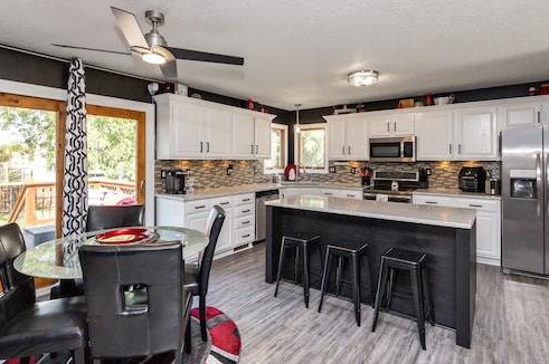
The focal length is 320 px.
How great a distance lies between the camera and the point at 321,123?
6446mm

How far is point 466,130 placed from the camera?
4510 millimetres

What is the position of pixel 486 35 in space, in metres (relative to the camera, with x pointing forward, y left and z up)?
(2.70, -1.90, 1.31)

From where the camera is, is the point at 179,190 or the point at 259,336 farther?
the point at 179,190

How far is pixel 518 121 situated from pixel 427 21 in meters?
2.66

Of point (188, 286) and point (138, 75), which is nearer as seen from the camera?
point (188, 286)

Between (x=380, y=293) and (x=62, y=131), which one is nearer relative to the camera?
(x=380, y=293)

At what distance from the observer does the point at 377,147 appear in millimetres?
5382

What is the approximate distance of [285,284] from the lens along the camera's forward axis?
11.9ft

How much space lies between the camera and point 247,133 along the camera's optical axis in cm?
548

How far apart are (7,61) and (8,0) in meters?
1.18

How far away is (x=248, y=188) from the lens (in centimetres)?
532

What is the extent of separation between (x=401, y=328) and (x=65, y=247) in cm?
269

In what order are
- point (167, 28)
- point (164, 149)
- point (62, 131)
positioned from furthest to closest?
1. point (164, 149)
2. point (62, 131)
3. point (167, 28)

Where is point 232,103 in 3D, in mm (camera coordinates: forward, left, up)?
(5630, 734, 1392)

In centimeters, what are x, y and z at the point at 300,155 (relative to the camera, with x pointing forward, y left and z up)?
(684, -57, 57)

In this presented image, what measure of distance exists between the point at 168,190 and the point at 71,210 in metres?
1.21

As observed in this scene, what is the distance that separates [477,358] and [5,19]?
14.6 ft

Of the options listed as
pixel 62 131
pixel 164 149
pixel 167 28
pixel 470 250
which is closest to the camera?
pixel 470 250

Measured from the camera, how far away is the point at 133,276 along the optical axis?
167 centimetres

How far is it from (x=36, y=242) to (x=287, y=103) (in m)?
4.34

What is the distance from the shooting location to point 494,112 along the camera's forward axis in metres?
4.27

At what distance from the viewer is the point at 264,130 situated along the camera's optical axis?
586 cm
